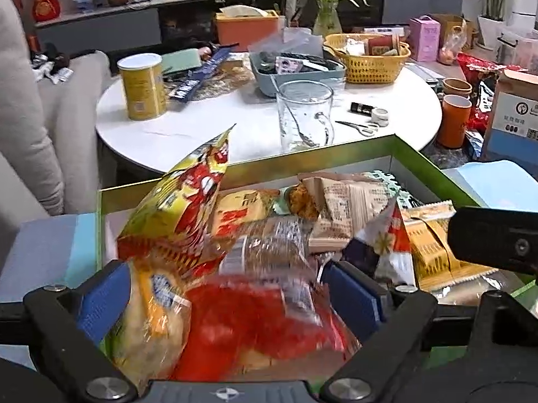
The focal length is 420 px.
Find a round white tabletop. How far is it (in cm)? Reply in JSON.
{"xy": [246, 115], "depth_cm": 78.8}
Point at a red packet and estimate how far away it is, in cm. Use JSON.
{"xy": [255, 321], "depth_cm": 21.0}
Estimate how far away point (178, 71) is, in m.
0.913
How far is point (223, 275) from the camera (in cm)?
20.7
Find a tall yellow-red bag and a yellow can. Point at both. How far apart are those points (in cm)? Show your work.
Tall yellow-red bag: pixel (183, 210), depth ≈ 22.9 cm
Yellow can: pixel (143, 86), depth ≈ 76.8 cm
Difference in the image plane ≈ 22.8 cm
Depth difference = 76.8 − 22.9 = 53.9 cm
Distance = √(difference in the image plane² + depth difference²) = √(22.8² + 53.9²) = 58.5 cm
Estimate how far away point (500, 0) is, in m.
2.314
